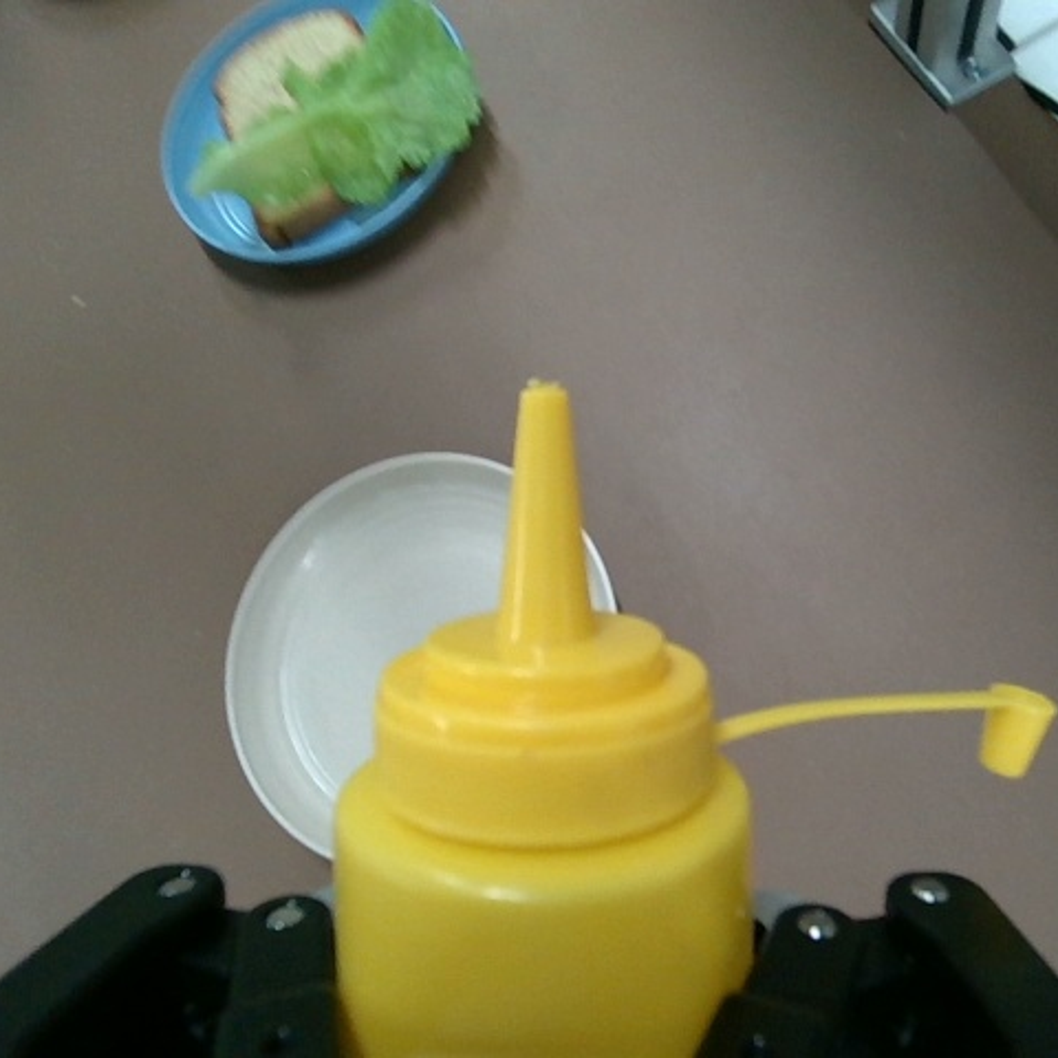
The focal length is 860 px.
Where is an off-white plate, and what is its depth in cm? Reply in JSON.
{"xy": [393, 552], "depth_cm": 43.7}
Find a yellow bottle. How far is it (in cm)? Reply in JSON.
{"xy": [541, 876], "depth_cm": 8.4}
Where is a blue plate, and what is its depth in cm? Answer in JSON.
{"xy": [217, 219], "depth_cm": 50.6}
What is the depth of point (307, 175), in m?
0.483
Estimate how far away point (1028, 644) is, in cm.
37.1
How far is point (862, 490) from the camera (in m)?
0.405
